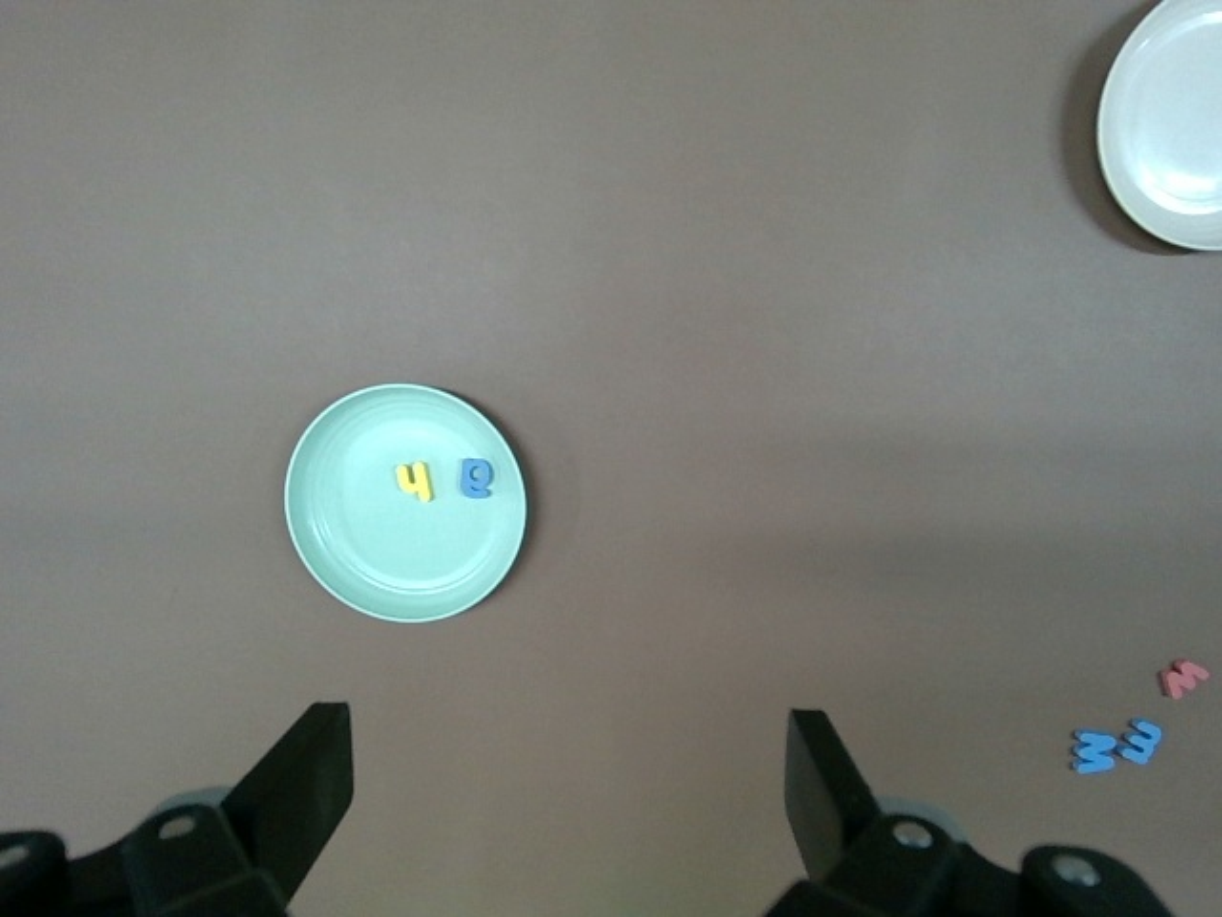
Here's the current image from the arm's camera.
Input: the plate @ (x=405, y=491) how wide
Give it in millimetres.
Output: Approximately 199 mm.
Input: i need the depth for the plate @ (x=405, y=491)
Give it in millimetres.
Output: Approximately 625 mm.
